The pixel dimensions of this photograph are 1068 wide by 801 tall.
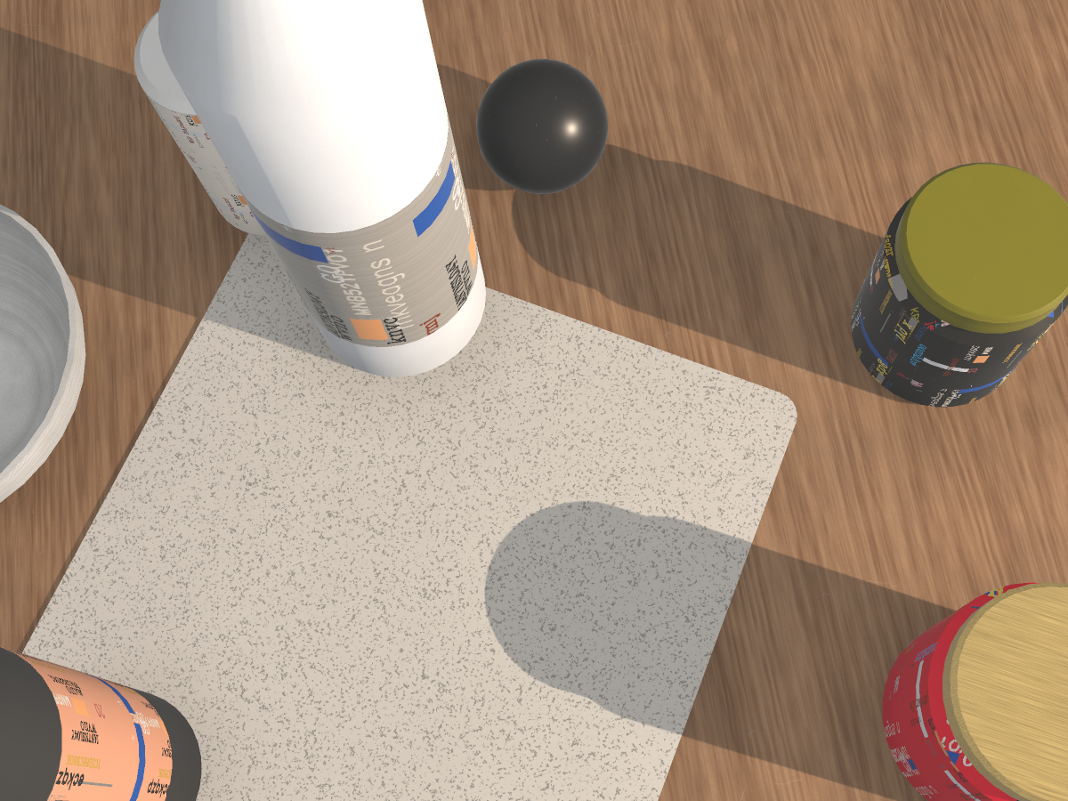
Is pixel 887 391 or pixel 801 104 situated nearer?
pixel 887 391

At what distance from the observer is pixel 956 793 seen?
18.85 inches

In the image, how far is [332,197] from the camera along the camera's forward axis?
440 mm

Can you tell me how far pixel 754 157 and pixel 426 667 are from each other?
1.018ft

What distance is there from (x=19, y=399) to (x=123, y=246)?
96 millimetres

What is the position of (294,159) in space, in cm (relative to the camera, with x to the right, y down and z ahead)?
(-8.1, -8.2, 41.5)

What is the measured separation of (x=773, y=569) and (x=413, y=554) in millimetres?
169

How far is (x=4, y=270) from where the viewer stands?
0.618 meters

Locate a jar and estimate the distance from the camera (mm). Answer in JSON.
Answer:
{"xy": [963, 284], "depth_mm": 503}

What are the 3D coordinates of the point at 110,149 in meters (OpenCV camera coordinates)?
(-0.231, -0.137, 0.668)

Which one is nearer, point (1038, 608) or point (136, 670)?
point (1038, 608)

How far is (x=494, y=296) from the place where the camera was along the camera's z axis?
0.623 m

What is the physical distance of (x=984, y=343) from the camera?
51.3cm

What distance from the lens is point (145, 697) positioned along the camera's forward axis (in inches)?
20.87

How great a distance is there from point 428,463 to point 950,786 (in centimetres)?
27.2

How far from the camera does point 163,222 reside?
65.1 centimetres

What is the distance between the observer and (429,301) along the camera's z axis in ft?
1.789

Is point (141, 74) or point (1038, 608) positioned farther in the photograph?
point (141, 74)
